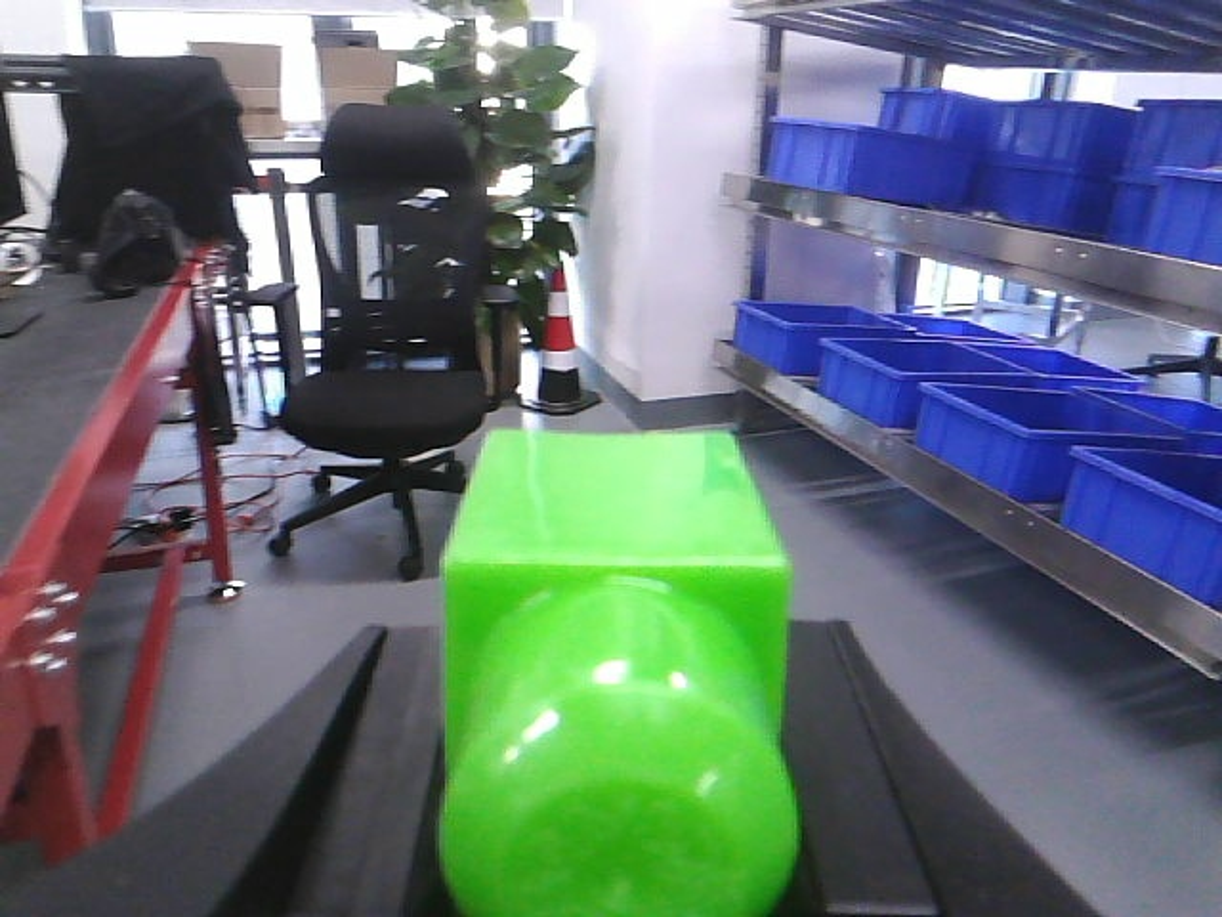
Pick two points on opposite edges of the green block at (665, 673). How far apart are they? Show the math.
Physical span ≈ 3.1 cm
Edge pixels: (445, 673), (785, 673)
Apparent span = 785 - 445 = 340 px
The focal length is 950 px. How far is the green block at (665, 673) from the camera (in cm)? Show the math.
Distance from the camera = focal length × physical span / apparent span = 950 × 3.1 / 340 = 8.7 cm
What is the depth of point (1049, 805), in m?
1.585
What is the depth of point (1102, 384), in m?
2.419
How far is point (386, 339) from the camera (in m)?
2.545
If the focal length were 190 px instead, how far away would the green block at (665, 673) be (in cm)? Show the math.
Distance from the camera = focal length × physical span / apparent span = 190 × 3.1 / 340 = 1.7 cm
